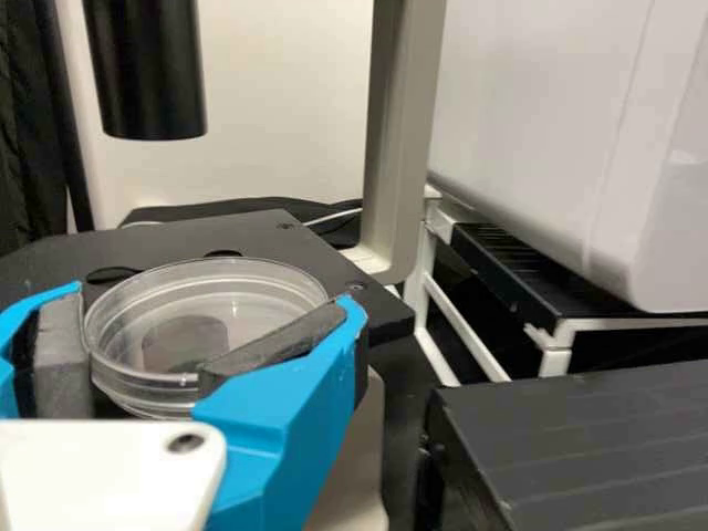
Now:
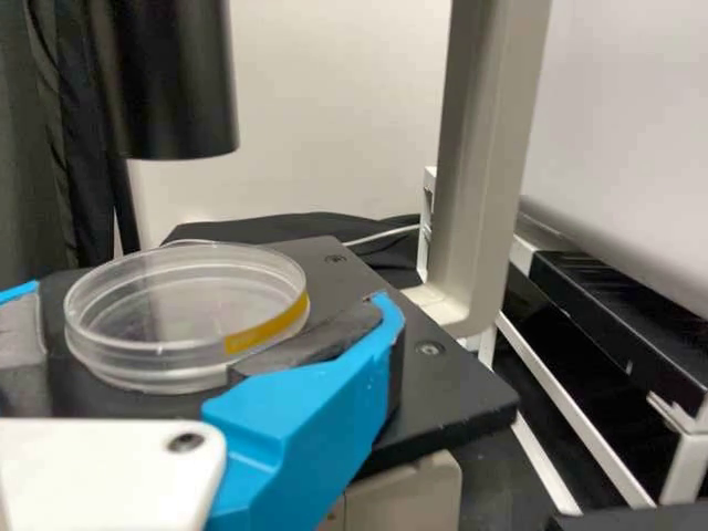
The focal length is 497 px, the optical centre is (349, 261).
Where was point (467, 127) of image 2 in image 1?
[386, 116]
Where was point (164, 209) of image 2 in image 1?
[120, 192]
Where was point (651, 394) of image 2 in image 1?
[526, 325]
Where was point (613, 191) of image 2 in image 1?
[505, 171]
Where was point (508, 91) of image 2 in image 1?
[415, 89]
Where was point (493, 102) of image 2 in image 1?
[405, 97]
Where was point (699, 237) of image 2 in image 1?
[560, 203]
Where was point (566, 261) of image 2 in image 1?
[479, 231]
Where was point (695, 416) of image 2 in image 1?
[553, 336]
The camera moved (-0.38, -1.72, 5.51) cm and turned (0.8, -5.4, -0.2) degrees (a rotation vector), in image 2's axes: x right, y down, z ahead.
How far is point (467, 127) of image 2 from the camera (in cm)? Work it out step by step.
In image 1: (386, 116)
Lens distortion: small
Without the rotation = (386, 116) rotated by (-0.8, 5.4, 0.2) degrees = (434, 122)
Disparity in x = 434 - 467 = -33 px
Pixels from centre = 434 - 349 = 85 px
Depth = (focal length × move right - pixels from centre × move ahead) / disparity = (497 × (-0.38) - 85 × 5.51) / (-33) = (-188.86 - 468.35) / (-33) = -657.21 / (-33) = 19.9 cm
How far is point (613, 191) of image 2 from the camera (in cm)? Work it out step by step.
In image 1: (505, 171)
Lens distortion: small
Without the rotation = (505, 171) rotated by (-0.8, 5.4, 0.2) degrees = (558, 176)
Disparity in x = 558 - 613 = -55 px
Pixels from centre = 558 - 349 = 209 px
Depth = (focal length × move right - pixels from centre × move ahead) / disparity = (497 × (-0.38) - 209 × 5.51) / (-55) = (-188.86 - 1151.59) / (-55) = -1340.45 / (-55) = 24.4 cm
